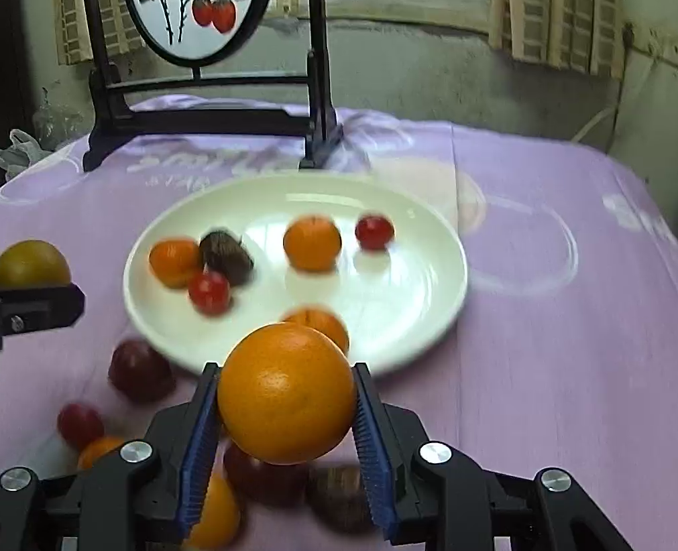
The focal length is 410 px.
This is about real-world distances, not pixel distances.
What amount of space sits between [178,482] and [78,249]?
1.225 feet

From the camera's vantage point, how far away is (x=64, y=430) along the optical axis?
0.186m

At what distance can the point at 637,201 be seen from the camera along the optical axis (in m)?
0.421

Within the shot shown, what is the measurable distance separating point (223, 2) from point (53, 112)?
1.353 meters

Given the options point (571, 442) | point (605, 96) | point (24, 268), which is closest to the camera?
point (24, 268)

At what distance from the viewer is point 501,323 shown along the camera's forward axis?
28.5cm

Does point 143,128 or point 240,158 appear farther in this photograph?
point 143,128

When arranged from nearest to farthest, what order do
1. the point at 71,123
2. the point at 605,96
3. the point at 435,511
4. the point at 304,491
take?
the point at 435,511 → the point at 304,491 → the point at 605,96 → the point at 71,123

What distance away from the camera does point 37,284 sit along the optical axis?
0.444ft

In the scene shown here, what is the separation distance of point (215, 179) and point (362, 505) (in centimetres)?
38.3

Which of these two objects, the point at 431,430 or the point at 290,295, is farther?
the point at 290,295

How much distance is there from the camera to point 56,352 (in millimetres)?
254

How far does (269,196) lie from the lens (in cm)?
39.4

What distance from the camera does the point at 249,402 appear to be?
94mm

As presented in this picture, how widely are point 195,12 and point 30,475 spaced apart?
53.4 cm

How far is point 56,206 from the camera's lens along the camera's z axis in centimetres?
41.8

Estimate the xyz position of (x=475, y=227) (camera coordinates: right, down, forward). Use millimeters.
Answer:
(130, -45, 376)

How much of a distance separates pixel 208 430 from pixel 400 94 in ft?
3.628

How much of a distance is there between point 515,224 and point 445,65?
2.533 ft

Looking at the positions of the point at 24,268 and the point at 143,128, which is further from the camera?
the point at 143,128

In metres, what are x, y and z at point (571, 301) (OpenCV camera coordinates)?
(0.188, 0.021, 0.296)

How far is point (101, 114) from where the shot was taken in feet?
1.712

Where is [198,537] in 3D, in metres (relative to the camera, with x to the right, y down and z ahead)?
(-0.060, 0.120, 0.152)
